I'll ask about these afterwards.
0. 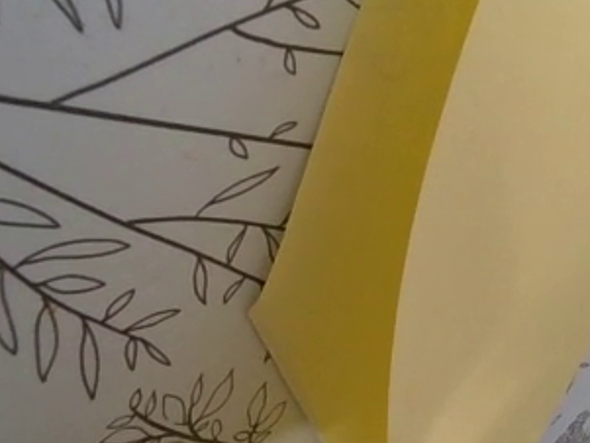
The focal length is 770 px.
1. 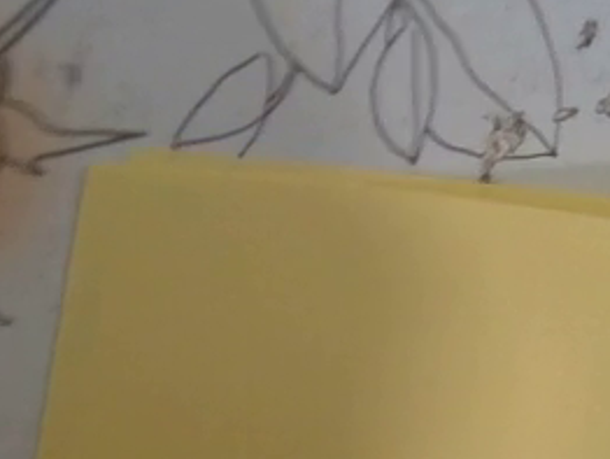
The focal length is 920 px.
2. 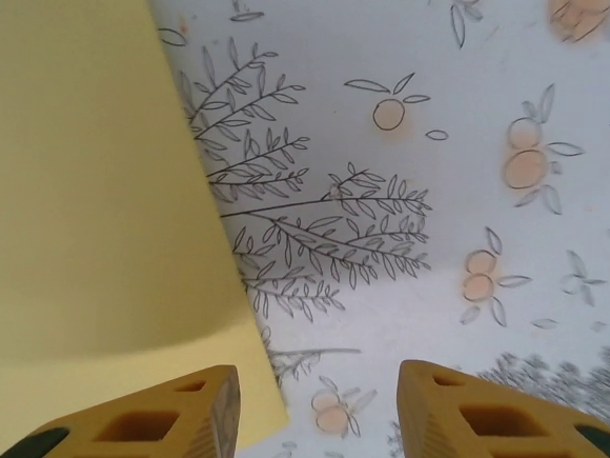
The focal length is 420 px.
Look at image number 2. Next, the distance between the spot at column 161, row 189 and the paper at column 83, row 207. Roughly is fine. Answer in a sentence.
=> Measured in 3D, the distance from the spot at column 161, row 189 to the paper at column 83, row 207 is 2 centimeters.
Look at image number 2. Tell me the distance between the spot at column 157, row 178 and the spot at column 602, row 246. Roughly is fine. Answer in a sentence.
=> distance from the spot at column 157, row 178 to the spot at column 602, row 246 is roughly 13 centimeters
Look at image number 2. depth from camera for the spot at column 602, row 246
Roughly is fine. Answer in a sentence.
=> The camera sees the spot at column 602, row 246 at a depth of 12 centimeters.
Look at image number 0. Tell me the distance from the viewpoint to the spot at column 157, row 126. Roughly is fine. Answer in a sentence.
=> The distance from the camera to the spot at column 157, row 126 is 7 centimeters.
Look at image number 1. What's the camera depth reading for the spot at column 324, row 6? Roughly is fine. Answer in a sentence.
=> Measured from the camera, the spot at column 324, row 6 is 6 centimeters away.
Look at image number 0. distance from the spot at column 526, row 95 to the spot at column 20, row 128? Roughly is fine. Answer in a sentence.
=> Measured point to point, the spot at column 526, row 95 and the spot at column 20, row 128 are 5 centimeters apart.
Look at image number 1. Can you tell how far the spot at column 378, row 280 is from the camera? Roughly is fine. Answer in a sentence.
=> The range from the camera to the spot at column 378, row 280 is 7 centimeters.
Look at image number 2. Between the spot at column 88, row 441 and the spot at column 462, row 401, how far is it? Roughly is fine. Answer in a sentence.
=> Between the spot at column 462, row 401 and the spot at column 88, row 441, the distance is 6 centimeters.
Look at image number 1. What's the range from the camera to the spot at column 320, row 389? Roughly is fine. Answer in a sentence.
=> The z-distance from the camera to the spot at column 320, row 389 is 8 centimeters.
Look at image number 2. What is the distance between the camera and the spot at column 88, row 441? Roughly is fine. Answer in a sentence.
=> Along the camera's viewing axis, the spot at column 88, row 441 is 6 centimeters out.
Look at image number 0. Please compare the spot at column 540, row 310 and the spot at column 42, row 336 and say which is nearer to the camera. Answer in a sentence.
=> In the comparison between the spot at column 540, row 310 and the spot at column 42, row 336, the closer to the camera is the spot at column 42, row 336.
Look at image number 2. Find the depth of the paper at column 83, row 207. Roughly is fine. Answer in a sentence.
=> The photo places the paper at column 83, row 207 at a depth of 11 centimeters.
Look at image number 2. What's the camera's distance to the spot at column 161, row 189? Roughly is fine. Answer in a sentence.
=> In camera coordinates, the spot at column 161, row 189 has a depth of 11 centimeters.
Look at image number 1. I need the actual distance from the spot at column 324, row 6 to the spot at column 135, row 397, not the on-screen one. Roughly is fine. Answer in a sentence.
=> As the crow flies, the spot at column 324, row 6 to the spot at column 135, row 397 is 3 centimeters.
